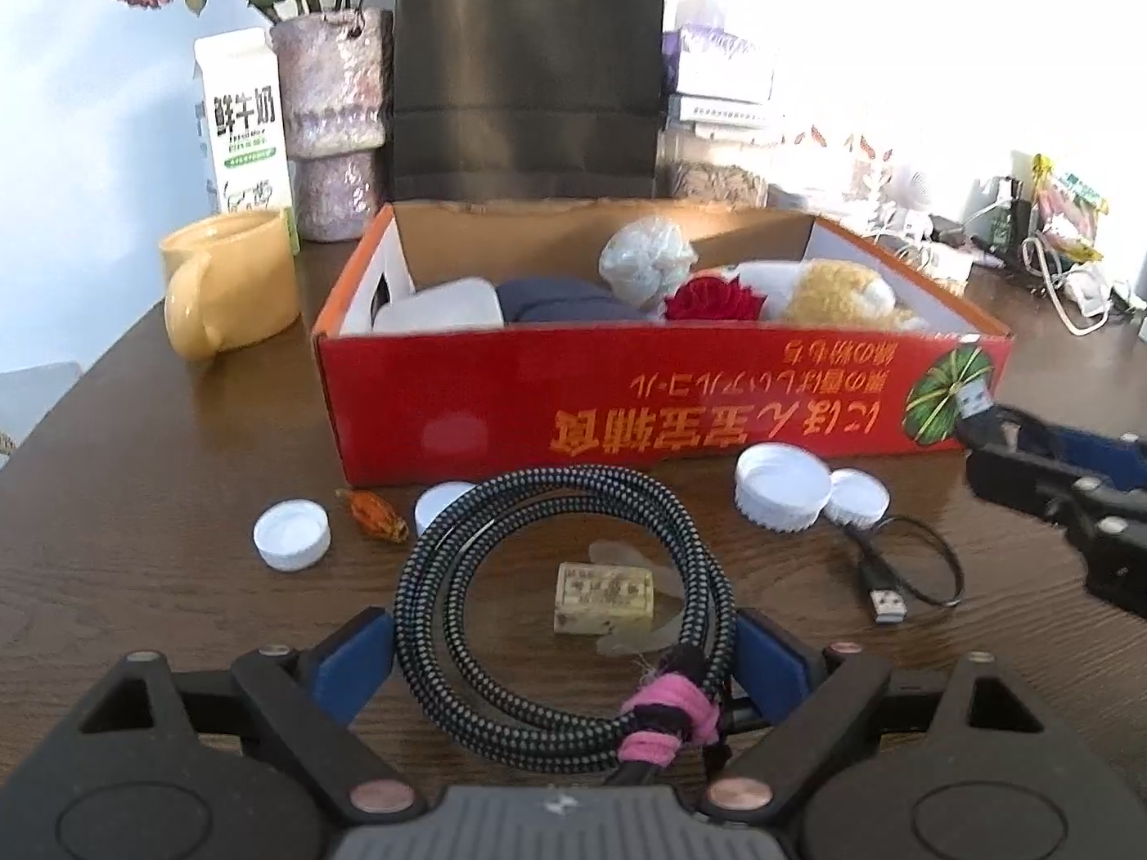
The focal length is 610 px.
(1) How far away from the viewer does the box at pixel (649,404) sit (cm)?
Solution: 24.0
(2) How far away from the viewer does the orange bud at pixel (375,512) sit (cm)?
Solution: 22.4
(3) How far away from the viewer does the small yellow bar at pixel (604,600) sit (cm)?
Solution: 19.0
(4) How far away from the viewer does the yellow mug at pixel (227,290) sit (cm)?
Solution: 33.5
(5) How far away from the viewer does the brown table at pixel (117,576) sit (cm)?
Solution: 20.0
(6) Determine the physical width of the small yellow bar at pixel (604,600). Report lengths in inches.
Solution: 1.3
